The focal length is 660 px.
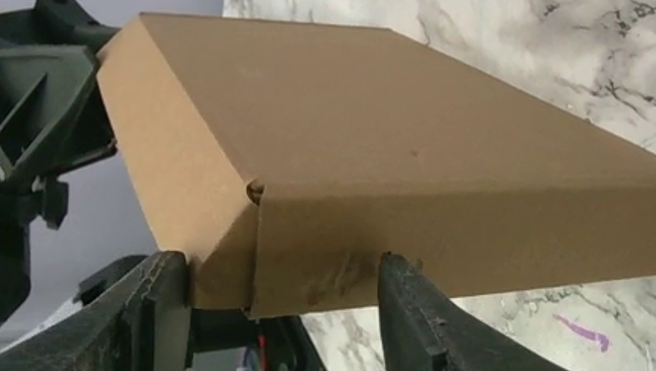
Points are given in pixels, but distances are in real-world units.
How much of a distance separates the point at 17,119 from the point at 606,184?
0.273m

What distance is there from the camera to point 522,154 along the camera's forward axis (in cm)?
18.1

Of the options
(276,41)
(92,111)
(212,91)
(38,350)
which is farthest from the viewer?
(92,111)

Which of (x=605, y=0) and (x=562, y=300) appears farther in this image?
(x=562, y=300)

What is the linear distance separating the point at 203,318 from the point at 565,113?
390 millimetres

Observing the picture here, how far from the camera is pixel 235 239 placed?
0.450 ft

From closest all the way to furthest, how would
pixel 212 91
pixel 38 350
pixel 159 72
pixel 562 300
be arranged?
pixel 38 350 < pixel 212 91 < pixel 159 72 < pixel 562 300

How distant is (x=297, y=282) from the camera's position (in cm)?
14.7

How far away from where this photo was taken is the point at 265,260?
141 mm

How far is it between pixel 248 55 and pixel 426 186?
11.3 cm

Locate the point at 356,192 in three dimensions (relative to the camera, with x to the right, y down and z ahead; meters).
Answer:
(0.006, 0.001, 0.143)

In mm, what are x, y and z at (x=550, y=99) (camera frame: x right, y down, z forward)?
(80, -31, 241)

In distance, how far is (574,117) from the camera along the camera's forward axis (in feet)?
0.737

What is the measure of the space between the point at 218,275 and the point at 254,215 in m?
0.016

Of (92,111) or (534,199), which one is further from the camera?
(92,111)

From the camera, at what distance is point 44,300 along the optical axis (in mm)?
841

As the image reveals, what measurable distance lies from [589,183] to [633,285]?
0.062m

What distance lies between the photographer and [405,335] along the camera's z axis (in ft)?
0.333

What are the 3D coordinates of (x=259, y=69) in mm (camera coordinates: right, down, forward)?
(-23, -39, 224)

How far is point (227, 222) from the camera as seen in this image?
0.449 ft

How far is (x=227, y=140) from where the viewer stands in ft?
0.513

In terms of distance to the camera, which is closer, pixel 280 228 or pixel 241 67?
pixel 280 228
